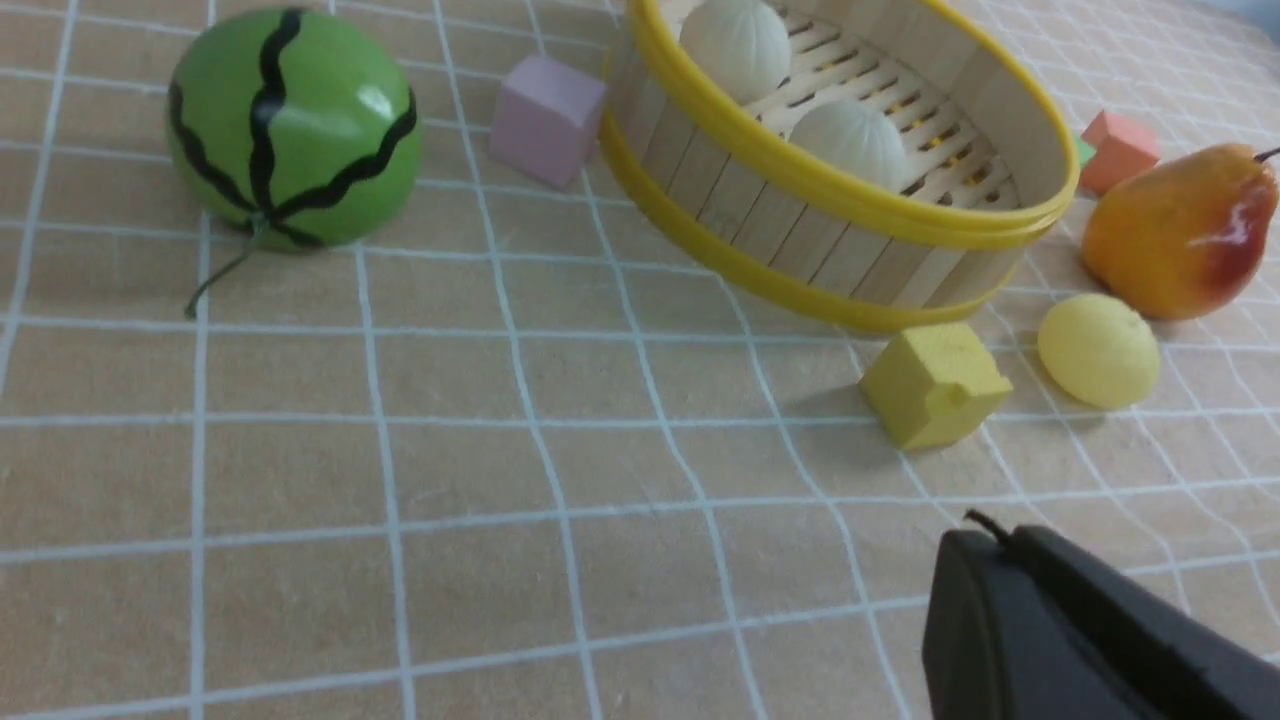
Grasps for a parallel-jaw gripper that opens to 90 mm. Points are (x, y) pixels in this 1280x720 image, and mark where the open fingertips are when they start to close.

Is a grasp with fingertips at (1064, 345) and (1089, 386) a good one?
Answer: No

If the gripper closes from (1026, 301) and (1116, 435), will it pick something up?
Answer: No

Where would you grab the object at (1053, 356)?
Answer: [[1017, 320], [1148, 414]]

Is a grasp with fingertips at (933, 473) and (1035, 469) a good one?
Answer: No

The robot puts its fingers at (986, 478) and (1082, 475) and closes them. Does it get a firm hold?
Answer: No

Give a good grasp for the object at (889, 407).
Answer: [[851, 385], [996, 427]]

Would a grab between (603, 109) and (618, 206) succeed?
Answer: No

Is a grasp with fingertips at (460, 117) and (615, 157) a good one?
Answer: No

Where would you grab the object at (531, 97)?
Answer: [[489, 85], [581, 201]]

